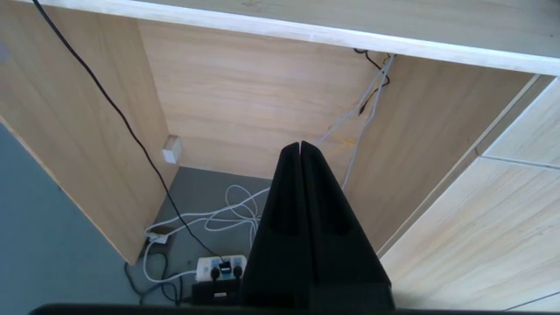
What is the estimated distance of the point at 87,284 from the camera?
0.954 m

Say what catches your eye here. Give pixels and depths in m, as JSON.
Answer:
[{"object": "power strip", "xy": [219, 262], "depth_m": 1.015}]

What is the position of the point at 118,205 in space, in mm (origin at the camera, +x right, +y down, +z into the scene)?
(-477, 119, 839)

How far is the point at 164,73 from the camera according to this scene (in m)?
0.893

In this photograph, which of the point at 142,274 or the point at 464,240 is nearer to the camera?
the point at 464,240

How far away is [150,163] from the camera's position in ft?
3.202

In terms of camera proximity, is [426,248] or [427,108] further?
[426,248]

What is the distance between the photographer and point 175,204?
1.129 m

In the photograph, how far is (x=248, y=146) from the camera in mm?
1109

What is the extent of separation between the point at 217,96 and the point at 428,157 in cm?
66.1

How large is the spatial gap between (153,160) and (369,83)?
0.744m

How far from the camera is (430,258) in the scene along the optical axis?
0.656 m

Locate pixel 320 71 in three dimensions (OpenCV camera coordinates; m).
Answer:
(0.103, -0.265, 0.843)

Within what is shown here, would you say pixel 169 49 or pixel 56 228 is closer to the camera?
pixel 169 49

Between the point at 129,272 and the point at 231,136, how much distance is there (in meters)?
0.576

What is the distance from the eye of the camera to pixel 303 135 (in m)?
1.044

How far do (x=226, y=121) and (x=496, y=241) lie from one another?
2.668ft

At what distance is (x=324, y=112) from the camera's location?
3.127ft
